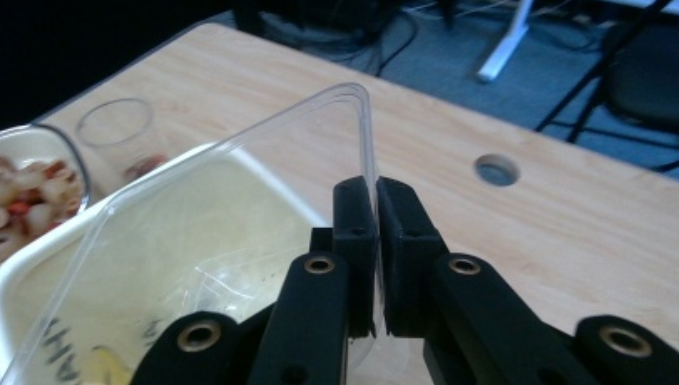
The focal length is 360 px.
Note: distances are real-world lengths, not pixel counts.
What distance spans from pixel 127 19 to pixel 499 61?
142.1 cm

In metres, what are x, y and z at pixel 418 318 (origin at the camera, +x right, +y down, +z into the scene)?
(0.018, 0.028, 0.081)

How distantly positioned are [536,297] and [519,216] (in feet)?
0.284

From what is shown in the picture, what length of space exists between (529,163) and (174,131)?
1.441 feet

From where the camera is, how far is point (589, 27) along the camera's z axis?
176.0 cm

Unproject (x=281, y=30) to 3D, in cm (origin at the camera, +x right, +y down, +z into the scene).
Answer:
(-26.2, -73.5, 164.5)

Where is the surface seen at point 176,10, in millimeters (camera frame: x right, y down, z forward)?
(-595, -663, 1308)

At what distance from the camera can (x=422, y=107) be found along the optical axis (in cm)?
48.9

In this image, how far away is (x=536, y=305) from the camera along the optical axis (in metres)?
0.321

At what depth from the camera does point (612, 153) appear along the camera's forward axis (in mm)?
1227

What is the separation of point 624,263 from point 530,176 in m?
0.121

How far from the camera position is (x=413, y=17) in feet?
6.153

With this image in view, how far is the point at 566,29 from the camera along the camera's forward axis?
69.70 inches

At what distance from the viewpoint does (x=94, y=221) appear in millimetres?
217

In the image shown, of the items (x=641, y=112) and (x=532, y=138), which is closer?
(x=532, y=138)

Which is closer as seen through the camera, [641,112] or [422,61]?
[641,112]

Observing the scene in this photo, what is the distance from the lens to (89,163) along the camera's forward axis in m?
0.438

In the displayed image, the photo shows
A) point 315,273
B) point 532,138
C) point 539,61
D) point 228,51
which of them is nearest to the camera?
point 315,273

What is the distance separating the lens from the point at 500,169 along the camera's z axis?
0.419m

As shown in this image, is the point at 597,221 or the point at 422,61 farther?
the point at 422,61

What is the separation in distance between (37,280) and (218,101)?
35.1 centimetres

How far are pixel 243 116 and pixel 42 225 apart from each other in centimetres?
28.2

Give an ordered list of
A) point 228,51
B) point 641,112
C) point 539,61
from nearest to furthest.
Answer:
point 228,51 → point 641,112 → point 539,61
